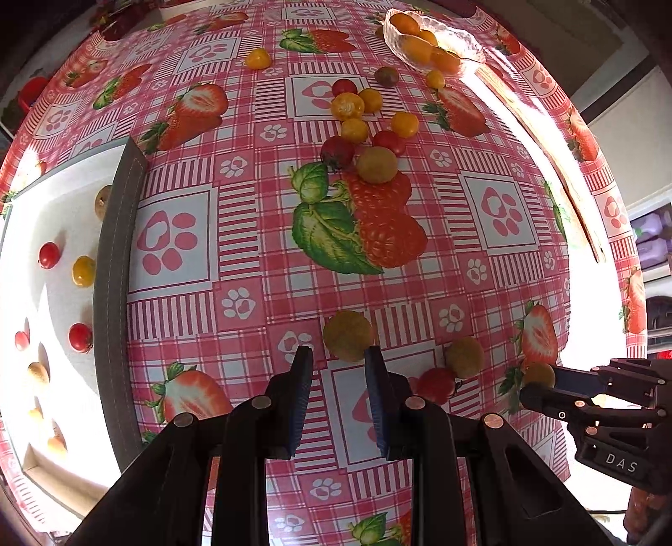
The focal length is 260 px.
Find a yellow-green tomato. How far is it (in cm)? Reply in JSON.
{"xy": [347, 335], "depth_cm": 13.4}
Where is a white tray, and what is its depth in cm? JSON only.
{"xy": [122, 261], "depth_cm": 12.3}
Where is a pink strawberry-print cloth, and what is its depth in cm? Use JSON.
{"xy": [261, 235], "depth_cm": 14.8}
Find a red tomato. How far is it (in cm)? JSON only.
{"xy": [437, 384], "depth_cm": 13.0}
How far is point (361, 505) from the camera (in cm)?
12.5
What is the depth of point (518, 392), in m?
0.15
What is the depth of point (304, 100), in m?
0.17
